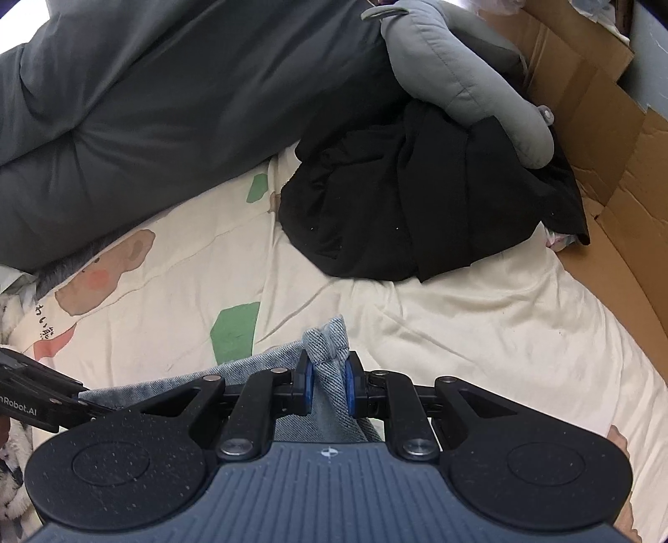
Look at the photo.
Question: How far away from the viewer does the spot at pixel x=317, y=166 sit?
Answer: 32.9cm

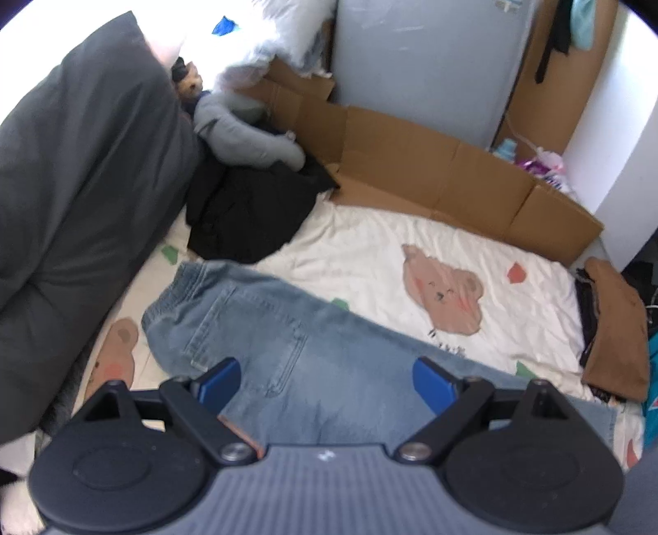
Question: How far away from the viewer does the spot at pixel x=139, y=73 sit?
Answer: 35.6cm

